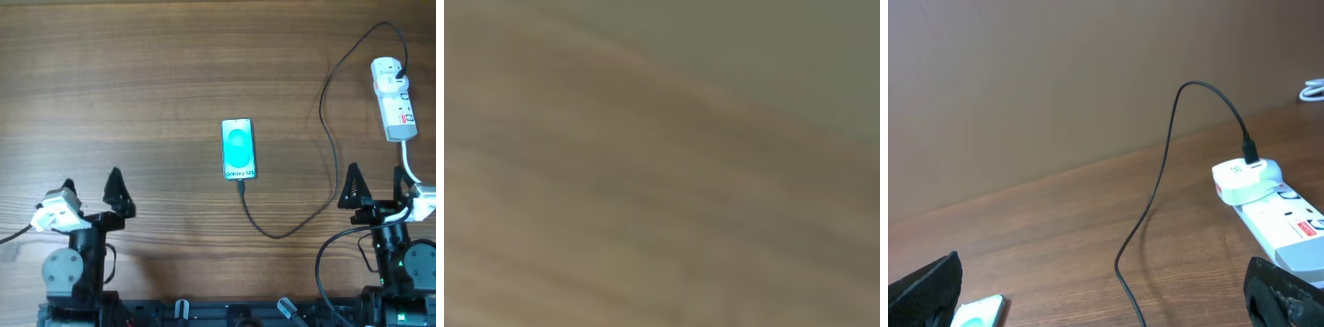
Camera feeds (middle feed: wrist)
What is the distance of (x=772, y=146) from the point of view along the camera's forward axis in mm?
583

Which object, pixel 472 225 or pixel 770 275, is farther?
pixel 770 275

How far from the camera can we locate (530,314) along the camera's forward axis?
1.092ft

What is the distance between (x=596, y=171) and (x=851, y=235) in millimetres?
217

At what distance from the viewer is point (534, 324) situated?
330 millimetres

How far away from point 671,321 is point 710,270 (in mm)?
58

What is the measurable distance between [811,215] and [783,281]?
0.096 m

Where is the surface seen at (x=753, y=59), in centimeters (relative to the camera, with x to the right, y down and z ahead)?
(9.2, -10.6, 63.2)

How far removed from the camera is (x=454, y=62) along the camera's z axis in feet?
1.590

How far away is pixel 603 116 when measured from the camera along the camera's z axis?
1.670ft

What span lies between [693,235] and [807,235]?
106 millimetres

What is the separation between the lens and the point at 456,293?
32.5cm

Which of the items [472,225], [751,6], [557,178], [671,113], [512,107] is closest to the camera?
[472,225]

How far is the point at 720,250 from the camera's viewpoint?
43.6 centimetres

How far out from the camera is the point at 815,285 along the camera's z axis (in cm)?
44.7

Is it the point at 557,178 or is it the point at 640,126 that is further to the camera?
the point at 640,126

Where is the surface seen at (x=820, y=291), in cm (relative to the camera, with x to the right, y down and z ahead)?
(10.9, 8.7, 44.6)

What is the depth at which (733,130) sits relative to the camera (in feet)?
1.896

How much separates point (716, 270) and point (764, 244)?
0.195 ft

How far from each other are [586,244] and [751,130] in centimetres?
25.3

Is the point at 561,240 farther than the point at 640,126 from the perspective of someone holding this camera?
No

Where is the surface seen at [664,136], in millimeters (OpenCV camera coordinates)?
(1, -23, 521)

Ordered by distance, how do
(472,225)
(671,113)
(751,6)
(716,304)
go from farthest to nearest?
(751,6), (671,113), (716,304), (472,225)
